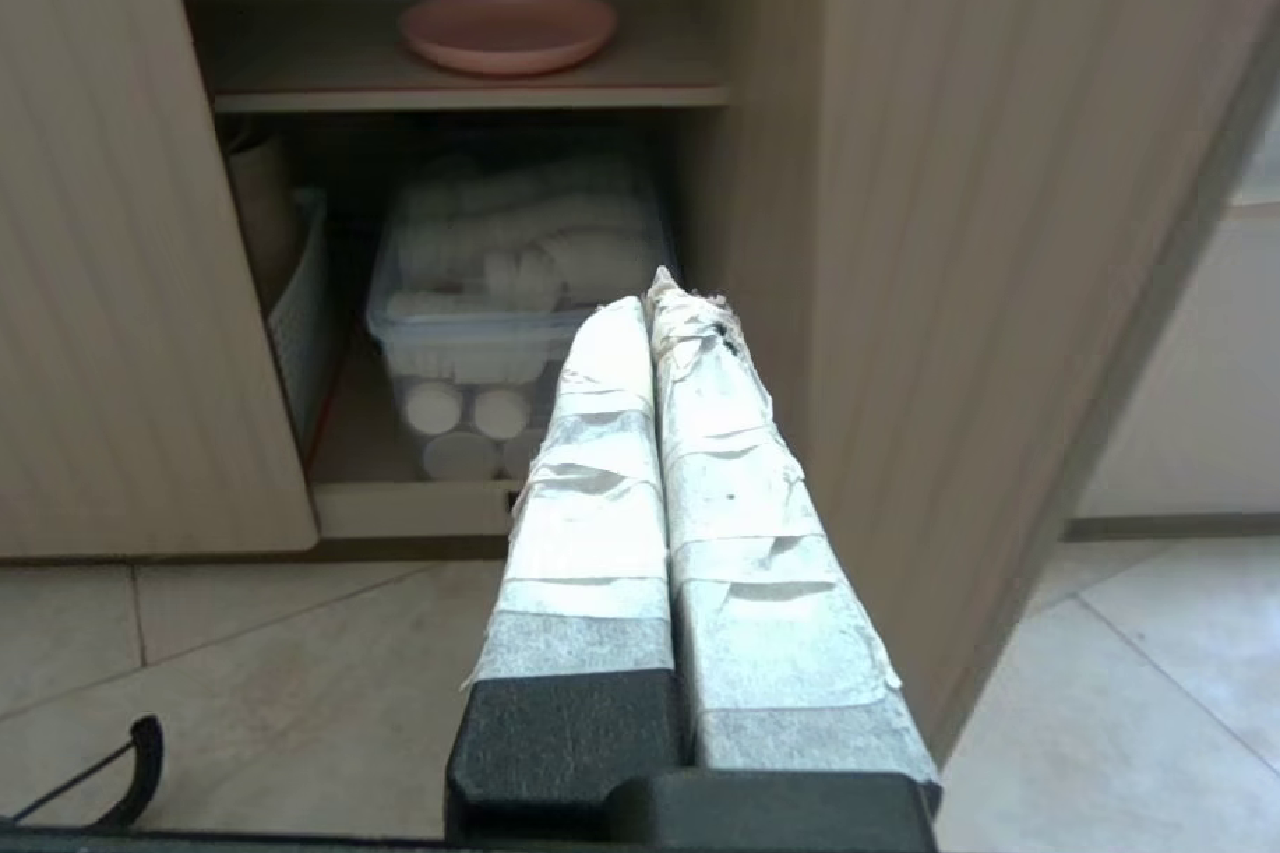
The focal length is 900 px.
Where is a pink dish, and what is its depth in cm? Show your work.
Location: (500, 28)
Endpoints: (401, 31), (613, 31)
Span in pixels = 613 - 401 = 212 px
True span ≈ 19.3 cm
Depth = focal length * true span / span in pixels = 900 * 19.3 / 212 = 81.9 cm
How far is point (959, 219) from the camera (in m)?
0.40
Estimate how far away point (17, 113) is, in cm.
63.7
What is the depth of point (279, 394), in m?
0.81
